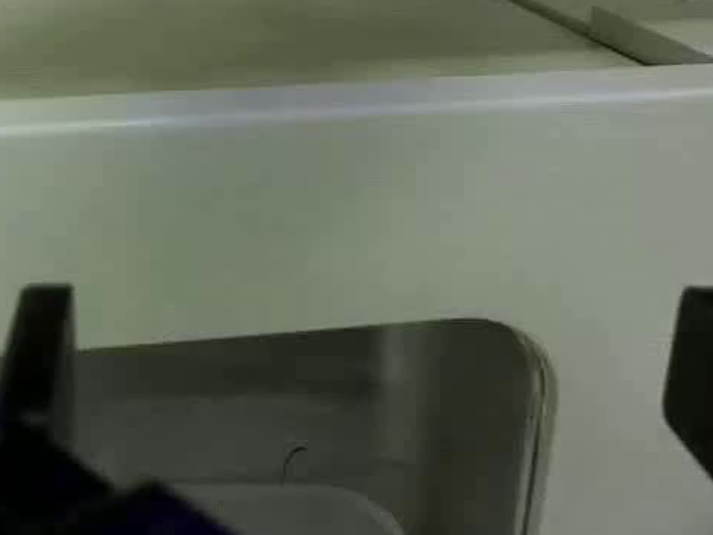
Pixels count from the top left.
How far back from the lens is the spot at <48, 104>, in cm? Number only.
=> 44.3
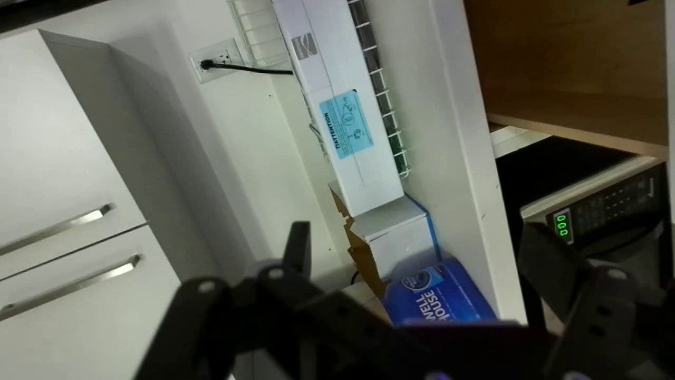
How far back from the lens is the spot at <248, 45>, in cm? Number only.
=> 93.5
